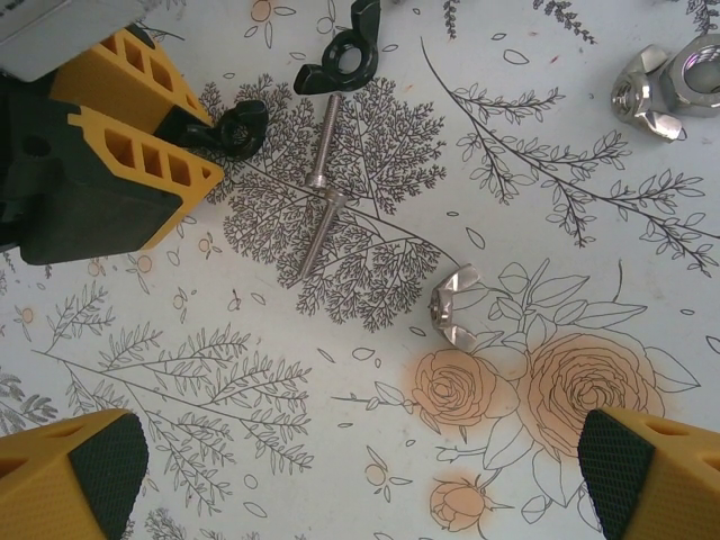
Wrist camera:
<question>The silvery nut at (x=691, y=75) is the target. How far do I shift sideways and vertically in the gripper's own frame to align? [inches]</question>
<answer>3.5 in to the right and 2.6 in up</answer>
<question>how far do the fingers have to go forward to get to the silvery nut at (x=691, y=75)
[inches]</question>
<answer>2.5 in</answer>
